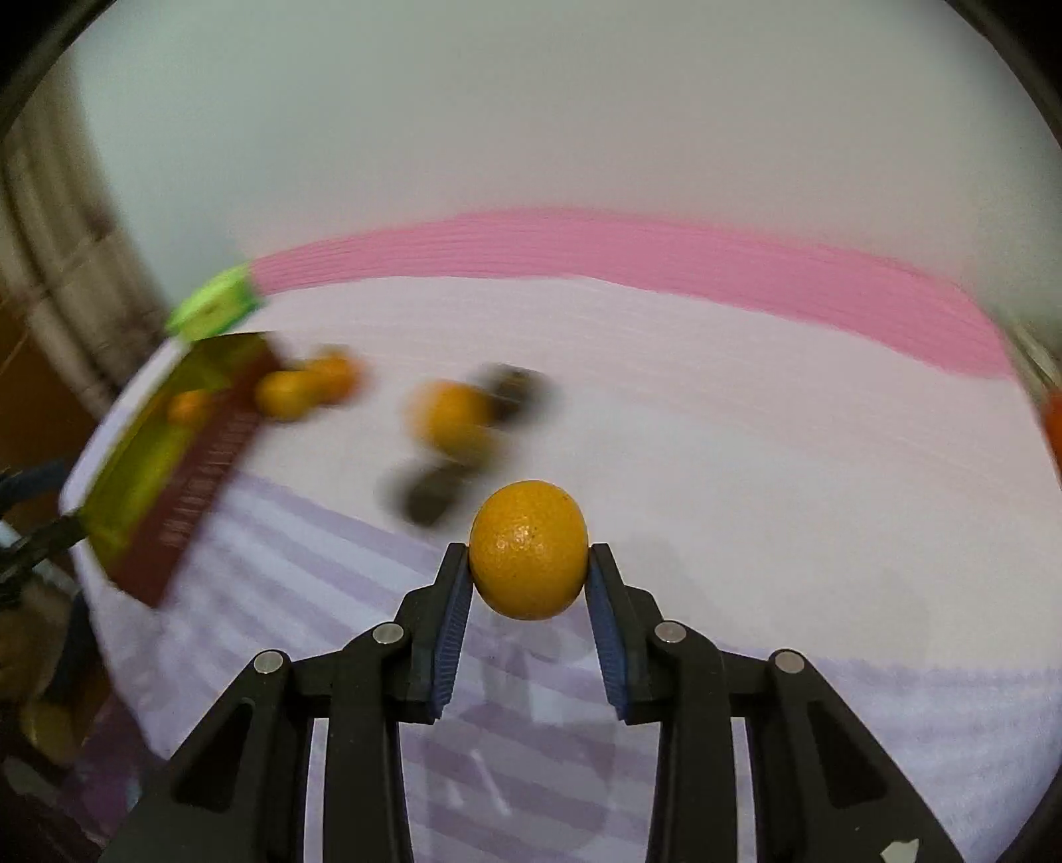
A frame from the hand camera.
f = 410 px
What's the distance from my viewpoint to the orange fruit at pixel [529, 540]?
I'd say 109 millimeters.
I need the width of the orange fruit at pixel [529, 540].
34 millimeters
